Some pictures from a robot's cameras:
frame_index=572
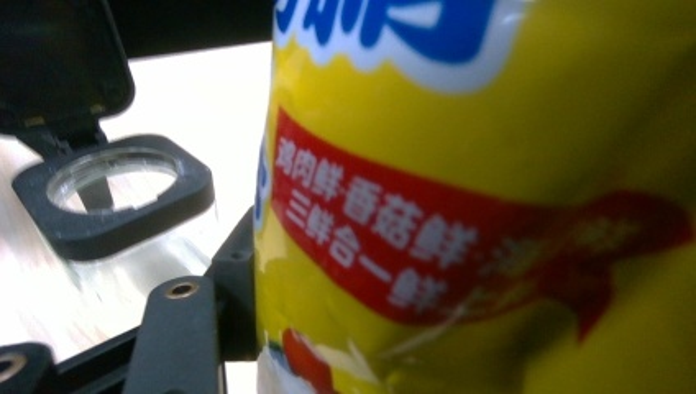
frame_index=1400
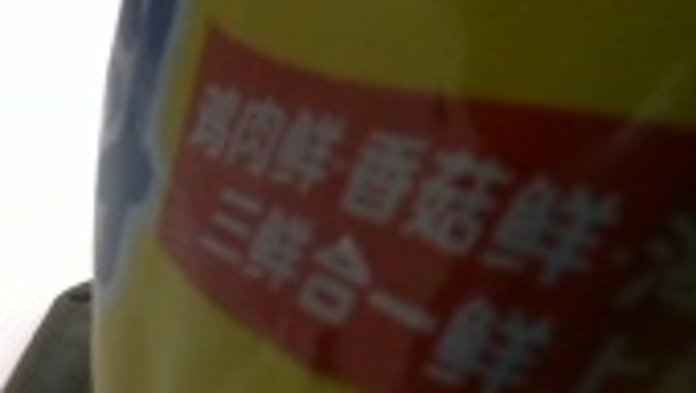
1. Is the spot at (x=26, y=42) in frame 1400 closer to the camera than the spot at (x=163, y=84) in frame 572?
yes
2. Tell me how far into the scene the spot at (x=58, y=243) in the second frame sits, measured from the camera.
31.5 centimeters
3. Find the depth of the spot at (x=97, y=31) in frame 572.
18.7 centimeters
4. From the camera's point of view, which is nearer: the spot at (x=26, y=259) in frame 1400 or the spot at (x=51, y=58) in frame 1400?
the spot at (x=51, y=58) in frame 1400
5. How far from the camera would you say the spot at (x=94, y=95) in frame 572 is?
19.5 centimeters
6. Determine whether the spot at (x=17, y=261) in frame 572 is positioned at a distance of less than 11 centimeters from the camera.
no
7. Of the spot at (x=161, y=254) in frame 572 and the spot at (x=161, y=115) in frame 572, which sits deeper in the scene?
the spot at (x=161, y=115) in frame 572
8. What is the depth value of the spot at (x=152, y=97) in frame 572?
43.9 centimeters
